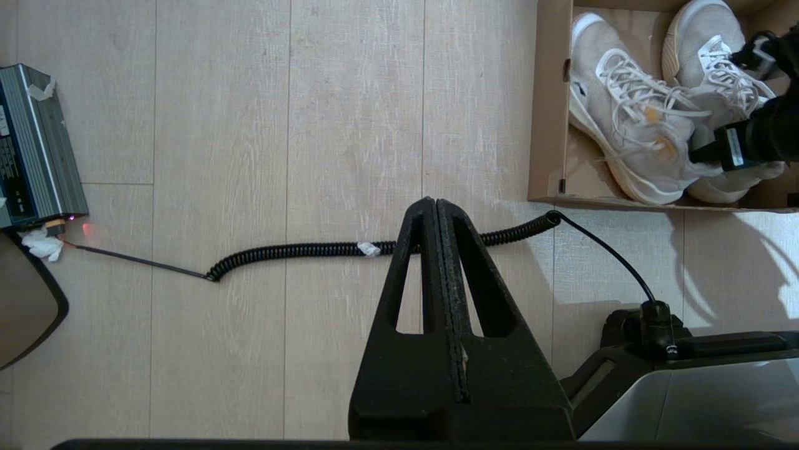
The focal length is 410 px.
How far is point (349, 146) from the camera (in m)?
0.629
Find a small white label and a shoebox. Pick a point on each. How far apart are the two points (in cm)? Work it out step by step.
Small white label: pixel (736, 154), depth ≈ 45.7 cm
Shoebox: pixel (647, 20), depth ≈ 62.9 cm
Difference in the image plane ≈ 24.2 cm
Depth difference = 62.9 − 45.7 = 17.2 cm
Distance = √(difference in the image plane² + depth difference²) = √(24.2² + 17.2²) = 29.7 cm
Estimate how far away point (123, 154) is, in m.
0.617
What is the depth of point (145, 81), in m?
0.619
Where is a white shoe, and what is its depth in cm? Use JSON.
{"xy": [703, 36], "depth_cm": 57.5}
